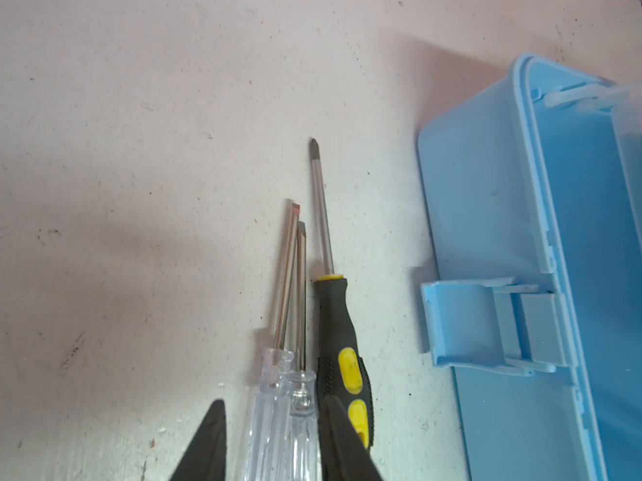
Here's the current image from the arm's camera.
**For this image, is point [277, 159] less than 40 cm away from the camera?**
Yes

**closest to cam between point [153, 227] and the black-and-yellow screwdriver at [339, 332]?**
Point [153, 227]

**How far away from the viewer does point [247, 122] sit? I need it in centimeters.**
About 17.0 cm

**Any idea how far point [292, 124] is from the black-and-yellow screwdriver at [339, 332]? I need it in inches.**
About 4.4 in

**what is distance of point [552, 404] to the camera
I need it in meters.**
About 0.180 m

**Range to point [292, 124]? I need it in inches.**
About 7.3 in

